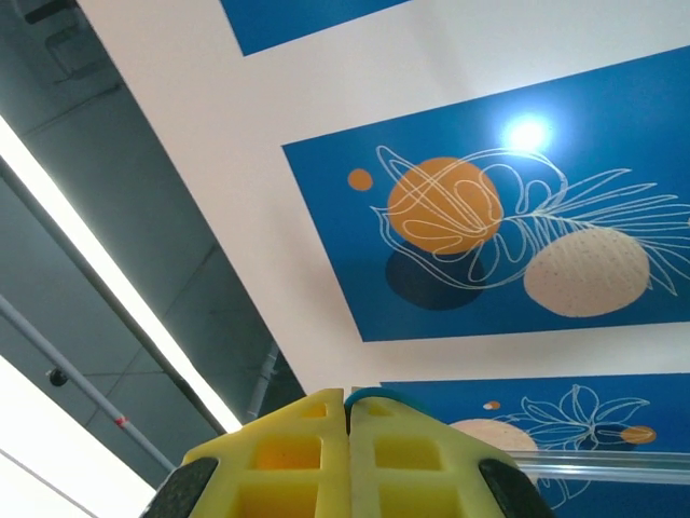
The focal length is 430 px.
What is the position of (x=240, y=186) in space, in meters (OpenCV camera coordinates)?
(-0.159, -0.114, 0.663)

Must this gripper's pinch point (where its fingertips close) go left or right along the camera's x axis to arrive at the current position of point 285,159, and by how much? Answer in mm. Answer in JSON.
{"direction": "left", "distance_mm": 85}

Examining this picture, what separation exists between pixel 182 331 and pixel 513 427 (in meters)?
2.898

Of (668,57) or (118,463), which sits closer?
(668,57)

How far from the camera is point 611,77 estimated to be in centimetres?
46.8

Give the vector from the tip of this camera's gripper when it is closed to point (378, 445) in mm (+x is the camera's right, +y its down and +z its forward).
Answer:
(5, -2, -23)

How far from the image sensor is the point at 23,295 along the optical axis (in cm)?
230.1

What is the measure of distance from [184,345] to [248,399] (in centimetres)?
70.4

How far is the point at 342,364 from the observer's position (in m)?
0.885

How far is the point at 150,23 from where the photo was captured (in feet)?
1.756

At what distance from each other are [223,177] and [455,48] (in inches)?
14.93

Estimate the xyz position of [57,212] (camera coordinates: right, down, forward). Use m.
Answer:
(-1.074, -0.177, 1.581)

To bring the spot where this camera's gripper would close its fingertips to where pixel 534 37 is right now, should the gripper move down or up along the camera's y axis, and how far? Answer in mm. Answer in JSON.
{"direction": "up", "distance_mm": 276}

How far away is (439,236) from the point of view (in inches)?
25.37

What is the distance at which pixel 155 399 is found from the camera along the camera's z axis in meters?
3.022

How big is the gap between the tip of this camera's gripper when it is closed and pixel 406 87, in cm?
49.7

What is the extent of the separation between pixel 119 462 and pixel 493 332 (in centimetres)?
166.7

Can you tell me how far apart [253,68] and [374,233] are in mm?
290

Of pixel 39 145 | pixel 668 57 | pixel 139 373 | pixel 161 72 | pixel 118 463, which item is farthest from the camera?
pixel 139 373

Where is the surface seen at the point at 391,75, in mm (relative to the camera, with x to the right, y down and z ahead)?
(60, -224, 514)

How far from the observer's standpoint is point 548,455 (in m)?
0.918

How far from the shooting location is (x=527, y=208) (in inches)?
23.06

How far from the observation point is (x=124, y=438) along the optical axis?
2.733m

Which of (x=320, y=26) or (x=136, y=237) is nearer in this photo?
(x=320, y=26)

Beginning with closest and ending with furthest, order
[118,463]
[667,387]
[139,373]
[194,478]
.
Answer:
1. [194,478]
2. [667,387]
3. [118,463]
4. [139,373]

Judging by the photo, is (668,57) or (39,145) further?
(39,145)

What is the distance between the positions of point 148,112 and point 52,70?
246.8cm
